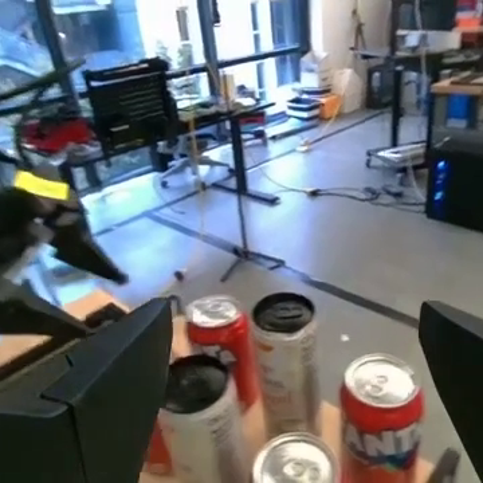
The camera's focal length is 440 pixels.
### The red can near [381, 393] gets reached by a sideways scan starting at the image centre if the scan goes which way, right or left?
Right

### Listing them left to right as the camera sees them, which should I name first, the red can near [381, 393] or the white can near [282, 314]?
The white can

### If the photo is rotated 90 degrees clockwise, which ends up farther left: the red can near [381, 393] or the white can near [282, 314]?
The red can

